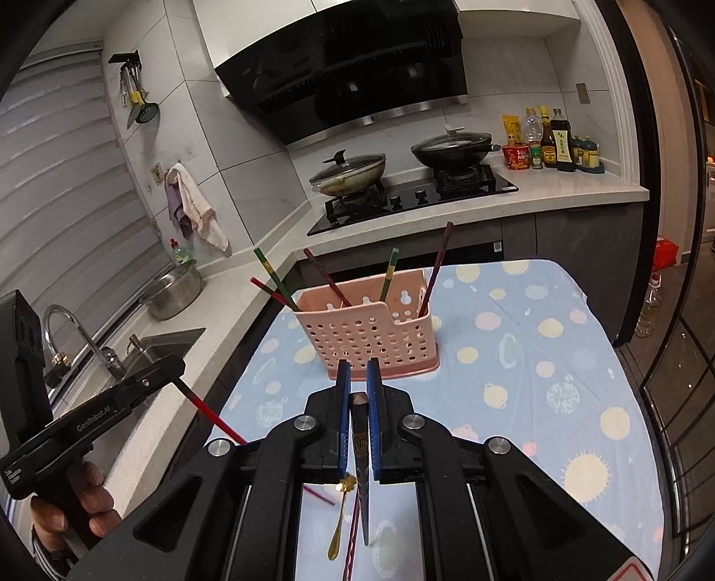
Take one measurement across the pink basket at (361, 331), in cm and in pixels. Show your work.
Physical size: about 17.7 cm
Opposite edges: (310, 340), (431, 318)
Apparent size = sqrt((431 - 310)^2 + (340 - 318)^2) = 123 px
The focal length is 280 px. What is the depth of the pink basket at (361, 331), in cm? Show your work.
Depth = focal length * physical size / apparent size = 280 * 17.7 / 123 = 40.3 cm
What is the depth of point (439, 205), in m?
0.817
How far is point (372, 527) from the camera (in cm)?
23.3
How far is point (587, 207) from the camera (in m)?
0.615
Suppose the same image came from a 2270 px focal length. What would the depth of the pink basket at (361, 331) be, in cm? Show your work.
Depth = focal length * physical size / apparent size = 2270 * 17.7 / 123 = 326.7 cm
